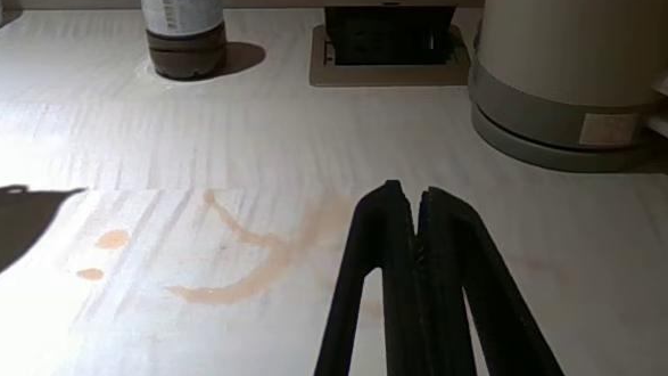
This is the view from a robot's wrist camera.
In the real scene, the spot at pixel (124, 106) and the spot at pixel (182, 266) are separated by 0.206 m, point to point.
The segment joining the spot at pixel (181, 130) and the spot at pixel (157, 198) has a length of 0.088 m.
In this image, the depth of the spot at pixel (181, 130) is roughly 0.551 m.
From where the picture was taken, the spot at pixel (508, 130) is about 0.510 m away.
